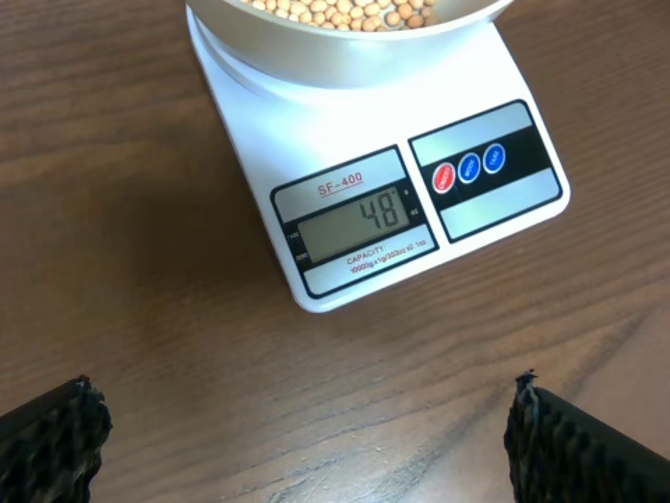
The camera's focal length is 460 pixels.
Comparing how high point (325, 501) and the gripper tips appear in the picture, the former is lower.
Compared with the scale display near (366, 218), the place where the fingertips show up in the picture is lower.
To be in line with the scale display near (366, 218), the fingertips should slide 3 centimetres to the right.
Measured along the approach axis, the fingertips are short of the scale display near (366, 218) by 13 centimetres.
